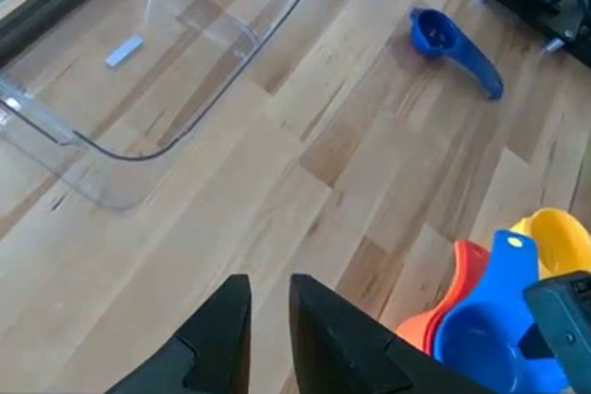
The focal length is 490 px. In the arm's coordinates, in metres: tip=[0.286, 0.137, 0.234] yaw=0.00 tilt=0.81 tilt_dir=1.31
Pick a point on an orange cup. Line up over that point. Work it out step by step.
Orange cup: at (418, 328)
Spot straight below the gripper: (155, 389)
Gap right in the image ≈ 0.186 m
Gap up in the image ≈ 0.041 m
Image right, in the arm's axes = (cos(yaw), sin(yaw)) = (cos(0.00), sin(0.00)) = (1.000, 0.000)
Image up, in the arm's axes = (-sin(yaw), cos(yaw)) = (0.000, 1.000)
Move = gap right · image right + gap up · image up = 0.186 · (1.000, 0.000) + 0.041 · (0.000, 1.000) = (0.186, 0.041) m
Goal = tip + move = (0.286, 0.137) + (0.186, 0.041) = (0.472, 0.178) m
Length of the move = √(0.186² + 0.041²) = 0.190 m
Lined up before moving (within 0.02 m)? 0.190 ≥ 0.02, so no
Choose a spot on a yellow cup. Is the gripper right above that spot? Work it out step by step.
Yellow cup: at (572, 252)
Spot straight below the gripper: (155, 389)
Gap right in the image ≈ 0.370 m
Gap up in the image ≈ 0.120 m
Image right, in the arm's axes = (cos(yaw), sin(yaw)) = (cos(0.00), sin(0.00)) = (1.000, 0.000)
Image up, in the arm's axes = (-sin(yaw), cos(yaw)) = (0.000, 1.000)
Move = gap right · image right + gap up · image up = 0.370 · (1.000, 0.000) + 0.120 · (0.000, 1.000) = (0.370, 0.120) m
Goal = tip + move = (0.286, 0.137) + (0.370, 0.120) = (0.656, 0.257) m
Length of the move = √(0.370² + 0.120²) = 0.389 m
Lined up (within 0.02 m)? 0.389 ≥ 0.02, so no
